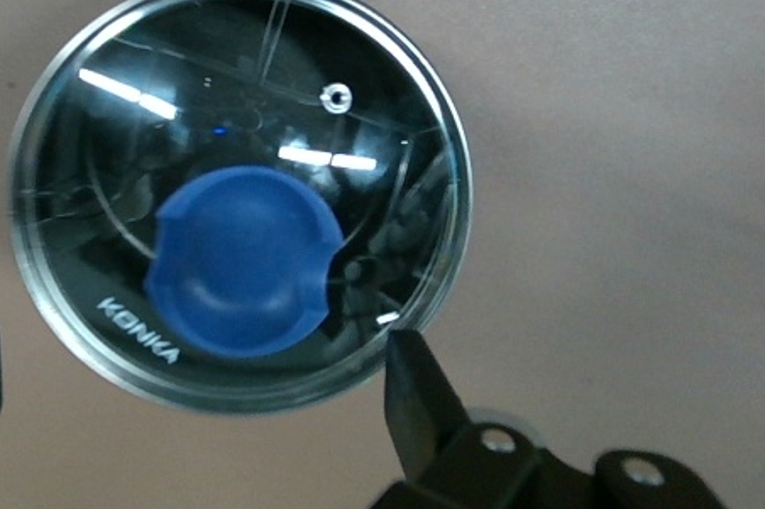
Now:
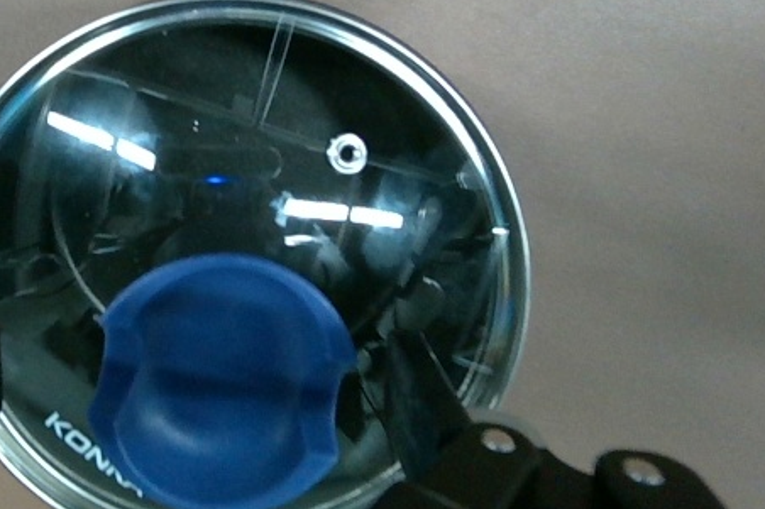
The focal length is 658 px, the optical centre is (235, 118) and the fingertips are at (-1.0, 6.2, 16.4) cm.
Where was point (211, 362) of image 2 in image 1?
[235, 246]
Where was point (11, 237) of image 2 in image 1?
[53, 172]
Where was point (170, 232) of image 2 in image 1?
[188, 165]
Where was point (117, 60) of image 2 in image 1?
[147, 27]
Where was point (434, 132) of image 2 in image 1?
[403, 85]
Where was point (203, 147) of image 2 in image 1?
[214, 100]
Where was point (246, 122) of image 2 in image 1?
[249, 79]
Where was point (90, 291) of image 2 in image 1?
[116, 217]
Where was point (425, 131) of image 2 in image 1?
[396, 83]
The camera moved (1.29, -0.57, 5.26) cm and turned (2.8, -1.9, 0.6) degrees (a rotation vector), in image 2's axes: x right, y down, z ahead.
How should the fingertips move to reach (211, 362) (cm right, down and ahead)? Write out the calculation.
Match in image 1: (235, 246)
Lens distortion: small
With the camera's turn undone = (235, 246) rotated by (-2.8, 1.9, -0.6) degrees = (258, 280)
Shift in y = 280 - 362 = -82 px
Pixels from centre = 280 - 118 = 162 px
Depth = (focal length * move down - pixels from centre * move ahead) / shift = (658 * (-0.57) - 162 * 5.26) / (-82) = (-375.06 - 852.12) / (-82) = -1227.18 / (-82) = 15.0 cm
Right of the camera = (x - centre x) * depth / focal length = (211 - 235) * 15.0 / 658 = -0.5 cm
Down from the camera = (y - centre y) * depth / focal length = (362 - 118) * 15.0 / 658 = 5.6 cm
Offset = (right, down, depth) - fingertips = (-0.5, 5.6, 15.0) - (-1.0, 6.2, 16.4) = (0.5, -0.6, -1.4) cm
Between the fingers? yes
